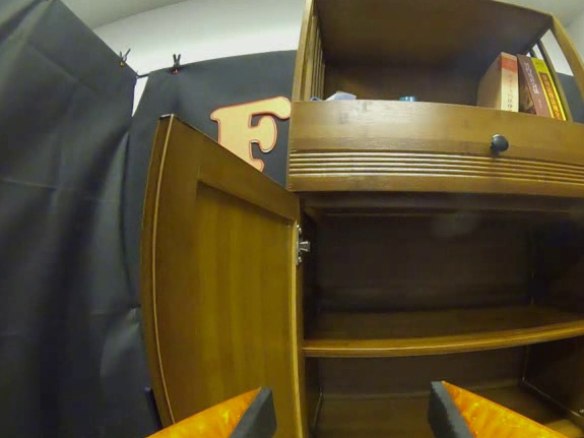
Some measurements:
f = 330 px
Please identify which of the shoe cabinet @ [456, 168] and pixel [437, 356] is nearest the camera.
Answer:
That would be the shoe cabinet @ [456, 168].
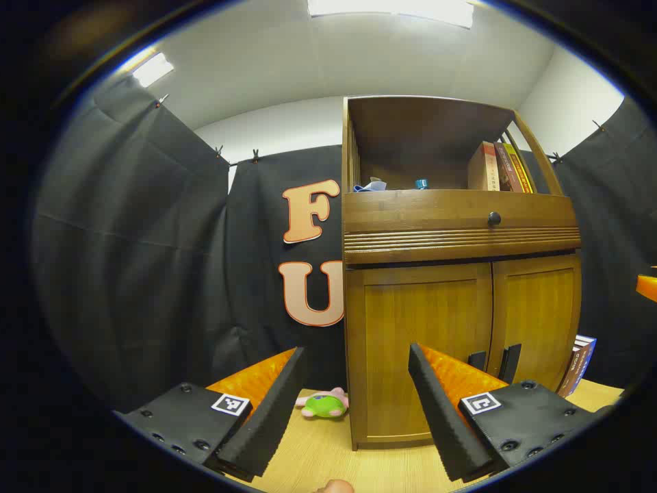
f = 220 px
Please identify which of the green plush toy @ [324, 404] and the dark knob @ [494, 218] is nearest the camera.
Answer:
That would be the dark knob.
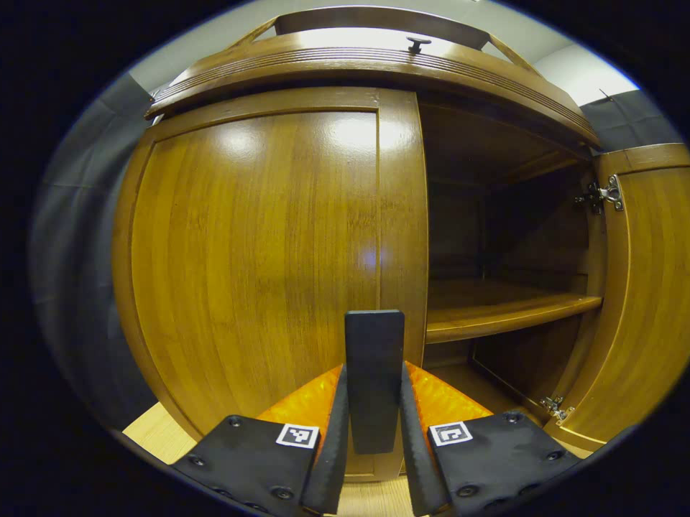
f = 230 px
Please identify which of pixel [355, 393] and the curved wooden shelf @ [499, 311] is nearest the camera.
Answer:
That would be pixel [355, 393].
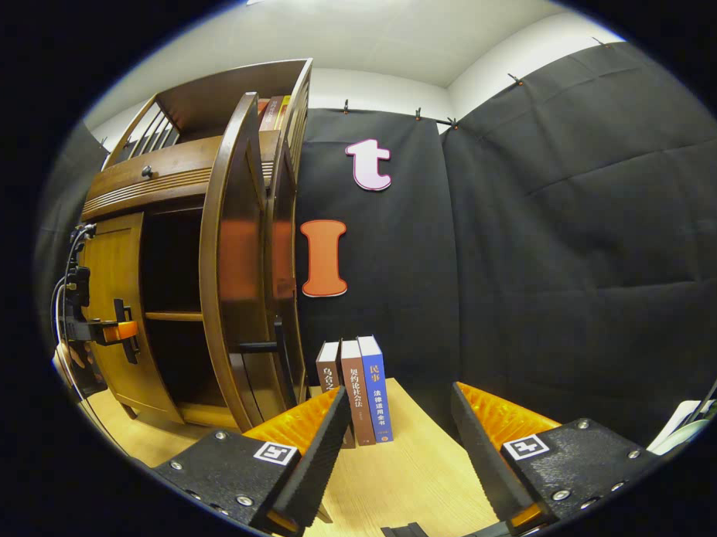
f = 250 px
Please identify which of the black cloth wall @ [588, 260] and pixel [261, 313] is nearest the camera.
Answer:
That would be pixel [261, 313].
